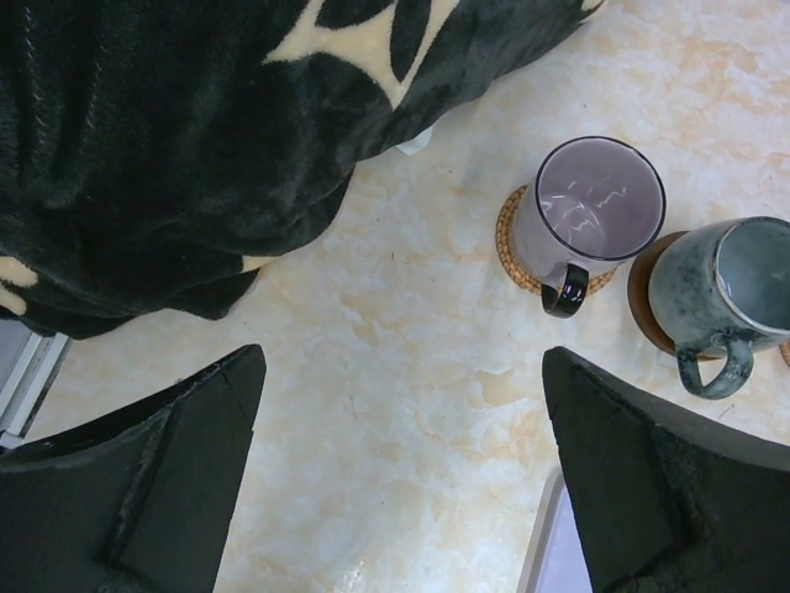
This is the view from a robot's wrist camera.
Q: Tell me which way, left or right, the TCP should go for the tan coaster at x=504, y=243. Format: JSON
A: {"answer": "right"}
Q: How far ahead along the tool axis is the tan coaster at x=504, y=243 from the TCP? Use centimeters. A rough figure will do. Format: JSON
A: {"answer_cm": 21}
